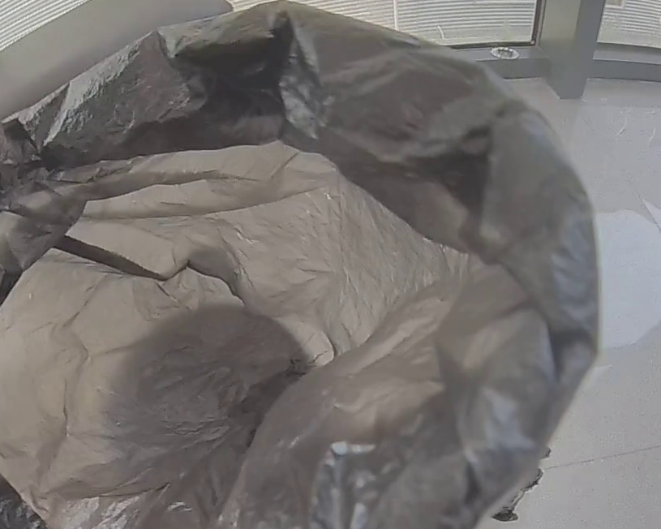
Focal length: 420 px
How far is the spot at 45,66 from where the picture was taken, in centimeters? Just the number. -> 37.4
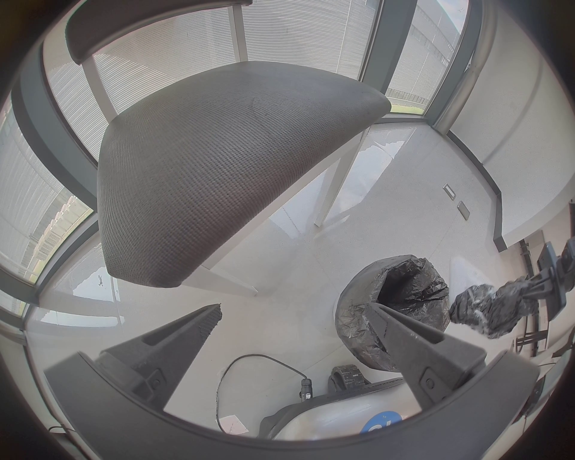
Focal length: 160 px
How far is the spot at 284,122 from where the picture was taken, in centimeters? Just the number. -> 8.9
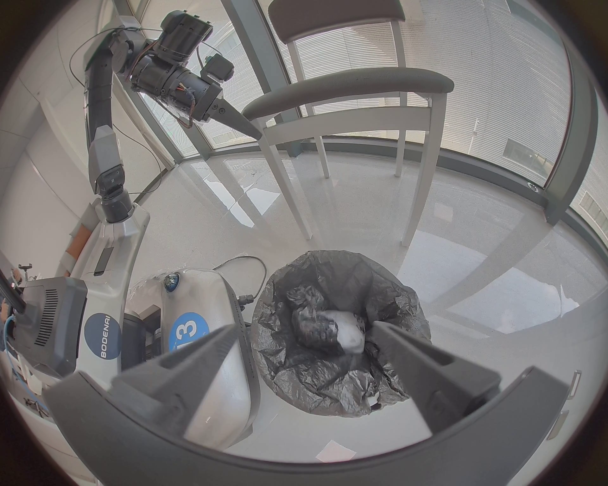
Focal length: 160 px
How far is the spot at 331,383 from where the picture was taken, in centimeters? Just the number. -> 16.6
